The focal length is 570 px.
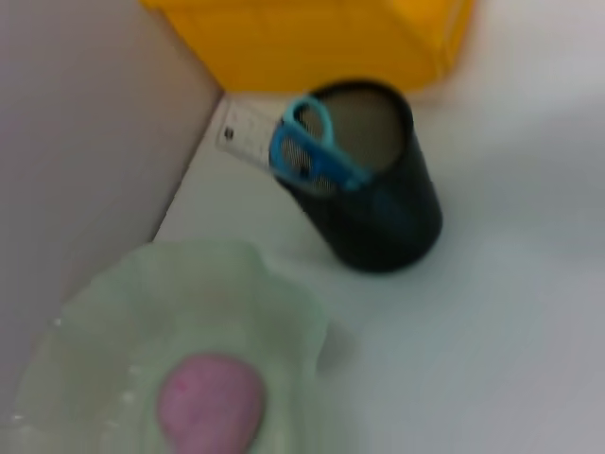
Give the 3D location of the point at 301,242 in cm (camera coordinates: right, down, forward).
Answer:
(0.4, 0.9, 41.6)

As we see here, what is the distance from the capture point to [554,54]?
412 millimetres

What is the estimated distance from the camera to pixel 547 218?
355mm

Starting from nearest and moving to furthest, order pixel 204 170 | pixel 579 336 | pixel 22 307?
pixel 579 336 → pixel 22 307 → pixel 204 170

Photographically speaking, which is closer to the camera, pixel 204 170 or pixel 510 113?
pixel 510 113

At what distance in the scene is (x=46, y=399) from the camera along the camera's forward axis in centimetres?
37.9

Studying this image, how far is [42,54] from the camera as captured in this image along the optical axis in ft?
1.221

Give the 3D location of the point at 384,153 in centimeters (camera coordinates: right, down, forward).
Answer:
(5.5, -4.7, 36.0)

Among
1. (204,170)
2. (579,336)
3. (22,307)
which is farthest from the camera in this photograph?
(204,170)

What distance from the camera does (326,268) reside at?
1.303 feet

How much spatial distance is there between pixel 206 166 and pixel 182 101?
5.8 cm

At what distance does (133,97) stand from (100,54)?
0.041m

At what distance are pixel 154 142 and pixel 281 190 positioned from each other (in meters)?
0.112

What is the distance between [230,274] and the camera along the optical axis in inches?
14.86

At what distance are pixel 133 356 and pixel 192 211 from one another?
0.410 feet

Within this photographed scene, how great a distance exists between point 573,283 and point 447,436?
112mm

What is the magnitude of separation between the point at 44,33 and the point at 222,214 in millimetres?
175

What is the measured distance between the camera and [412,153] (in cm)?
30.6

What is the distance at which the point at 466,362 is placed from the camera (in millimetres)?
330

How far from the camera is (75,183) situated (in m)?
0.405

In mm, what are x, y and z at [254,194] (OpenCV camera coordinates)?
(-33, -28, 455)

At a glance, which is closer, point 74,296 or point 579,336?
point 579,336

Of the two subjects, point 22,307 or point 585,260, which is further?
point 22,307
